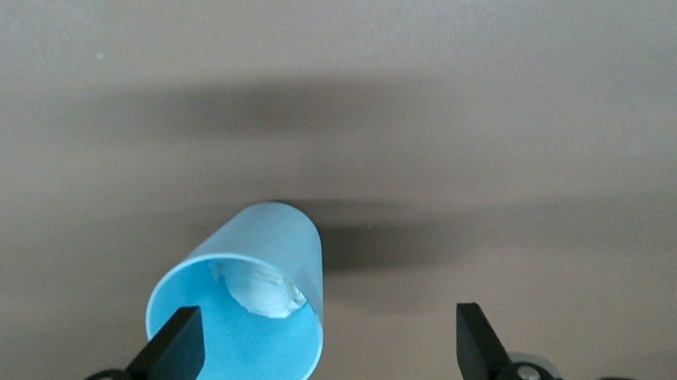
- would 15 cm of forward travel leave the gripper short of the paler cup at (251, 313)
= No
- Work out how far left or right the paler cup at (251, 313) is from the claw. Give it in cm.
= 5.0 to the left
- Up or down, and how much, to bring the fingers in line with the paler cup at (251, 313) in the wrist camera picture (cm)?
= 4.0 down
